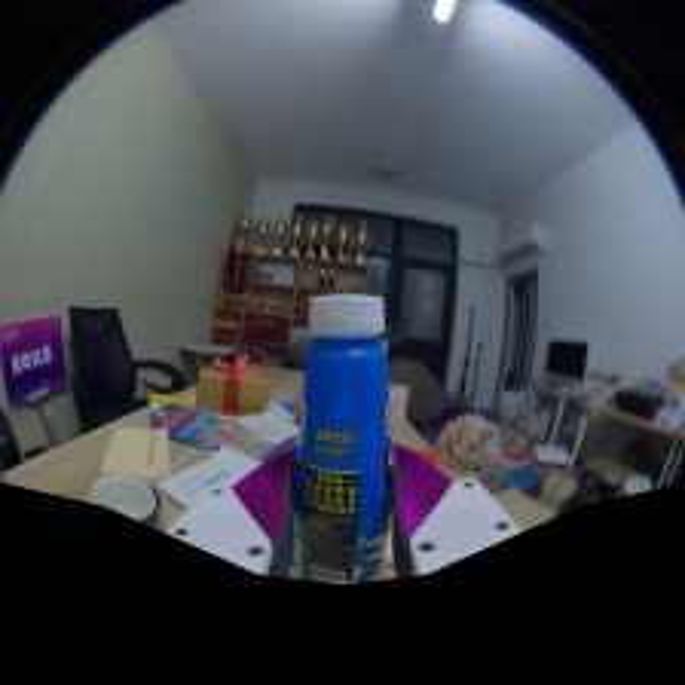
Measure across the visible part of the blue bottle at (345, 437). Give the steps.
Actual size ≈ 3.4 cm
Opposite edges: (305, 436), (391, 439)
Size in the image = √((391 - 305)² + (439 - 436)²) = 86 px
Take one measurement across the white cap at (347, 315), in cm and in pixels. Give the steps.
Actual size ≈ 1.6 cm
Opposite edges: (347, 295), (347, 337)
Size in the image = 337 - 295 = 42 px
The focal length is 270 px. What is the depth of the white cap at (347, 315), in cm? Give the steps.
Depth = focal length × actual size / size in the image = 270 × 1.6 / 42 = 10.3 cm
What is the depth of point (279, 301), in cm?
315.3
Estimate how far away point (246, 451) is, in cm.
47.5
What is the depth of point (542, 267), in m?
2.414
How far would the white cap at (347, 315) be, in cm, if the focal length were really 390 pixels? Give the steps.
Depth = focal length × actual size / size in the image = 390 × 1.6 / 42 = 14.9 cm
